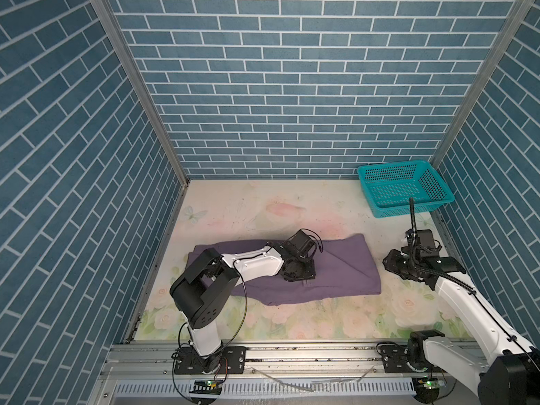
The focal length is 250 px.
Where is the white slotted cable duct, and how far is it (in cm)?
(320, 387), 71.5 cm
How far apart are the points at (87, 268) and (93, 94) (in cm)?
48.1
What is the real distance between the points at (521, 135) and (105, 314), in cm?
133.5
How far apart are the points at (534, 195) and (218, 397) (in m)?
1.043
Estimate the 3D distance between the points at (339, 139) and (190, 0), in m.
0.684
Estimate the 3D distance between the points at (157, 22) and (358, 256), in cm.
100.5
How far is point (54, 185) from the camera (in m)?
0.590
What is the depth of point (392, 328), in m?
0.817
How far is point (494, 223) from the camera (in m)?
0.846
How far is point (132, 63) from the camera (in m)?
0.836
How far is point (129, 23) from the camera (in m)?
0.765
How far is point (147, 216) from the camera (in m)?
0.960
